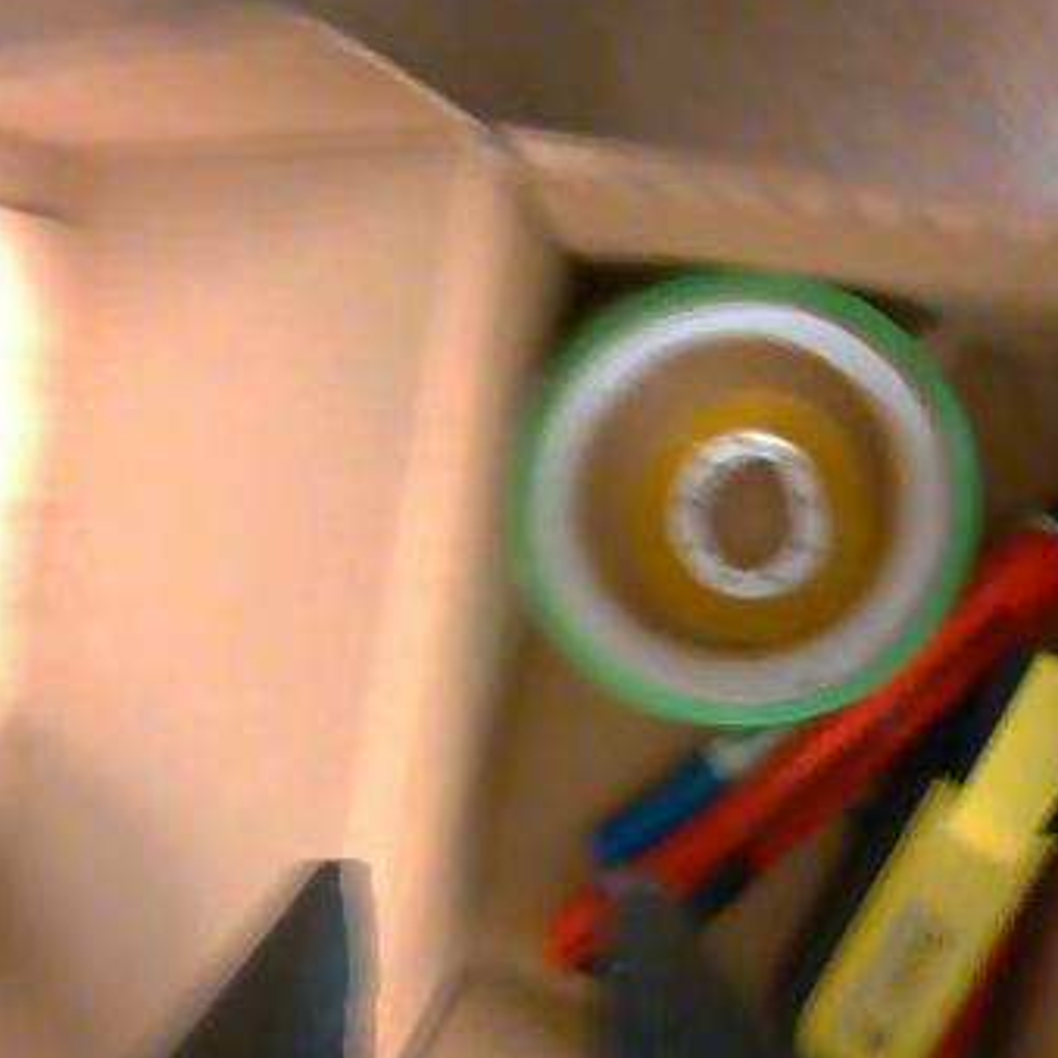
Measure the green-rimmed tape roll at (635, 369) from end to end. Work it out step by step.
Physical span ≈ 9.2 cm
Endpoints: (510, 499), (978, 499)
Span in the image = 978 - 510 = 468 px
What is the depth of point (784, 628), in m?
0.228
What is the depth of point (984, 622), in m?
0.219
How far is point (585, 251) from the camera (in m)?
0.212
